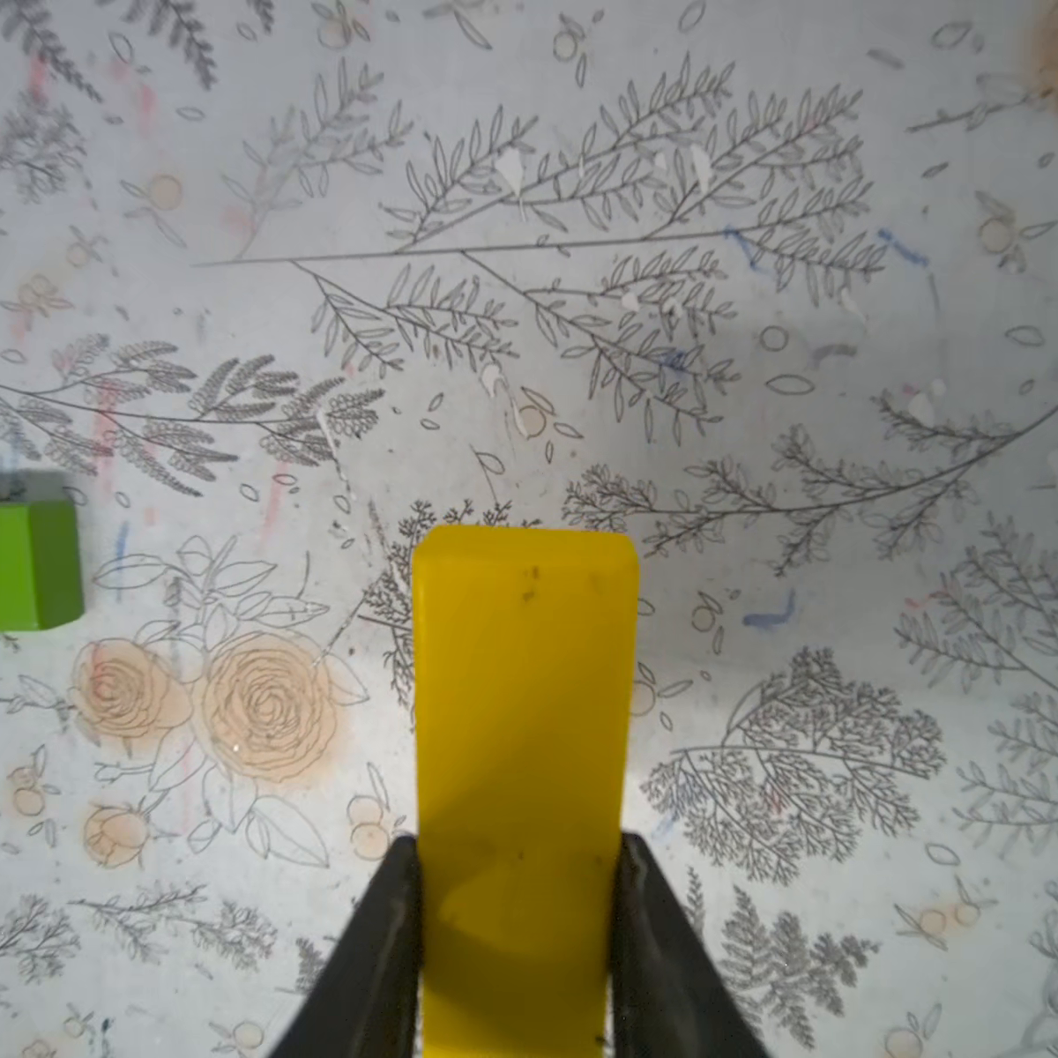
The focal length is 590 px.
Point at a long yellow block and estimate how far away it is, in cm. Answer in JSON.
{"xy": [521, 597], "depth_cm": 7.7}
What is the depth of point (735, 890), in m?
0.158
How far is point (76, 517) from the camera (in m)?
0.159
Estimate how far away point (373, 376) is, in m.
0.152
